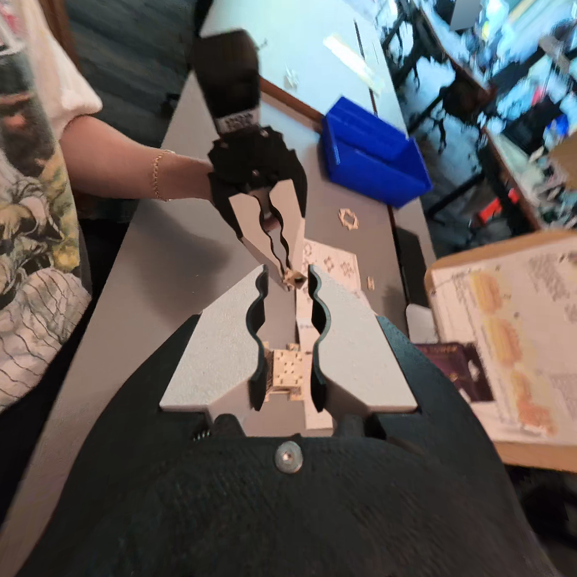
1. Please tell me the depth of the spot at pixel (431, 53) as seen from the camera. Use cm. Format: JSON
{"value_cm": 249.3}
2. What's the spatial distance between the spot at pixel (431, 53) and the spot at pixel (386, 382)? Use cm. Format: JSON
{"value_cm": 373.9}
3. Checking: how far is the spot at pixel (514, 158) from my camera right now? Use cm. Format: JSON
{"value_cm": 176.6}
